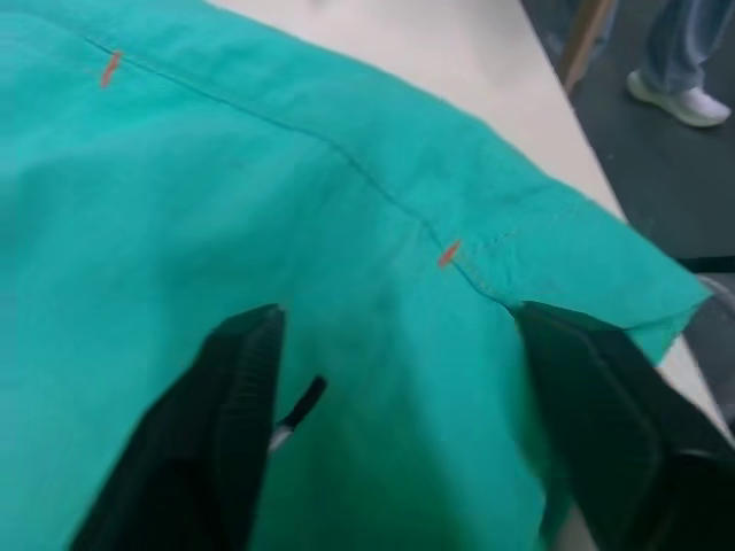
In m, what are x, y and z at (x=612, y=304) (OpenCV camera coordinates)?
(0.055, 0.006, 0.101)

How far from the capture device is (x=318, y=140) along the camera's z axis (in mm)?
116

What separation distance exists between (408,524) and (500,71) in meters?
0.14

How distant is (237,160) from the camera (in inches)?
4.55

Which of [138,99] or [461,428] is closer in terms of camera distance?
[461,428]

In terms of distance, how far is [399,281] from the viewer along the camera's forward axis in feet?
0.34

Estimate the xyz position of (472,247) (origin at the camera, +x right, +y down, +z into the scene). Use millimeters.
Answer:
(25, -7, 108)

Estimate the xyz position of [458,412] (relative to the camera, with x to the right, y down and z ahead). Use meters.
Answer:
(0.018, 0.027, 0.091)

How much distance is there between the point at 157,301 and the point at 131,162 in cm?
3.9

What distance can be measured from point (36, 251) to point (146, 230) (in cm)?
2.6

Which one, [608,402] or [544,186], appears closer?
[608,402]

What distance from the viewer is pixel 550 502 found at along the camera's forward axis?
8.6 centimetres

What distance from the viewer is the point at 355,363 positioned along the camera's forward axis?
99 mm

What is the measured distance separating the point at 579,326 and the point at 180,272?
0.280 feet

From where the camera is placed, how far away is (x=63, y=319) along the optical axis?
101 mm

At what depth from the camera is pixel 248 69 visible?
0.13 meters

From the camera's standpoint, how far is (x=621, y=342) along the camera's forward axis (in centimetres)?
7.5

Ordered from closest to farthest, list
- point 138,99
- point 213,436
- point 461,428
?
1. point 213,436
2. point 461,428
3. point 138,99

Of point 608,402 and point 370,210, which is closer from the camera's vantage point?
point 608,402

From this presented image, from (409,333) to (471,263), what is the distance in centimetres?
2.3

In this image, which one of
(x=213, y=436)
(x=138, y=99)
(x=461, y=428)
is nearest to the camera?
(x=213, y=436)

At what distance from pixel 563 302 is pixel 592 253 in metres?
0.02

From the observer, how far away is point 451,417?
9.0cm
